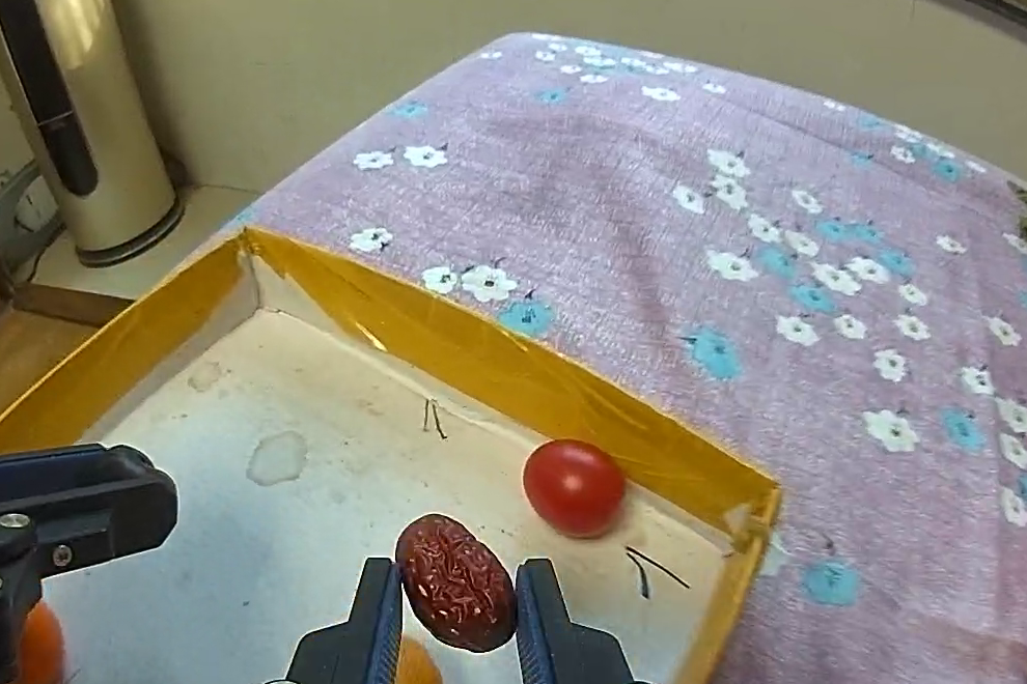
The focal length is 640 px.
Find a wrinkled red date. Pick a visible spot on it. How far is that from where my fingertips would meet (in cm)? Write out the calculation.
Where the fingertips would meet: at (455, 588), depth ≈ 12.9 cm
Wrinkled red date: at (458, 589), depth ≈ 11.6 cm
Ahead = object depth - fingertip depth = 11.6 - 12.9 = -1.3 cm
Right of the fingertips ≈ 0.0 cm
Down from the fingertips ≈ -0.4 cm
Straight-line distance = √(ahead² + right² + down²) = √((-1.3)² + 0.0² + (-0.4)²) = 1.4 cm
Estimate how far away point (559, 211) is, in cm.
32.0
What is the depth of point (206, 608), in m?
0.191
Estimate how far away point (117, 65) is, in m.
1.361
